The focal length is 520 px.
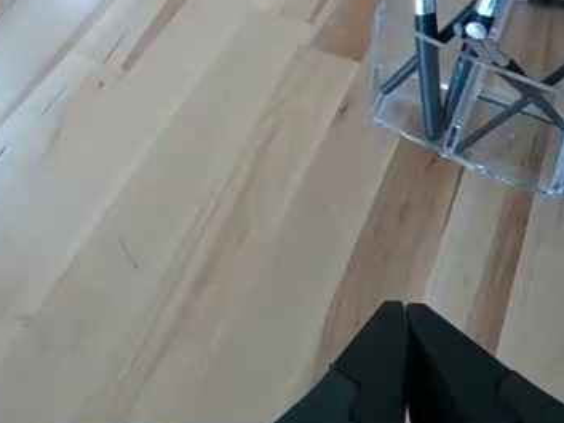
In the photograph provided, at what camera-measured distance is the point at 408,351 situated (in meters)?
0.080

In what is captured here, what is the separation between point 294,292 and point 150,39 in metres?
0.208

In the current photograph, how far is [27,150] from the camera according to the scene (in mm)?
326

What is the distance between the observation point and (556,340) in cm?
24.4

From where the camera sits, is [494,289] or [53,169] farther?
[53,169]

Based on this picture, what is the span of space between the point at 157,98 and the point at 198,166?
60 millimetres

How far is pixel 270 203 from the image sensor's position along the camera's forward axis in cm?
29.8

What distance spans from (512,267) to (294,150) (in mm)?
143

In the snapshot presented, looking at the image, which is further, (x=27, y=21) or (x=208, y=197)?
(x=27, y=21)

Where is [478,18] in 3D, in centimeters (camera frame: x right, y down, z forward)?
(10.3, -10.2, 26.4)

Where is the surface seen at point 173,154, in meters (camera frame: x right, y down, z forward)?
(-0.062, -0.033, 0.319)

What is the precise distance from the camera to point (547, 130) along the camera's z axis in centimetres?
31.3

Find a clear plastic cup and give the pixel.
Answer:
(552, 101)

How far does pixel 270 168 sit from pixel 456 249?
0.383 ft

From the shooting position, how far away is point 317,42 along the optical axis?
361 millimetres

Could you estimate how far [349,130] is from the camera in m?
0.322

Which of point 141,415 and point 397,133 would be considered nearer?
point 141,415

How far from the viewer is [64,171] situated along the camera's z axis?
1.041ft
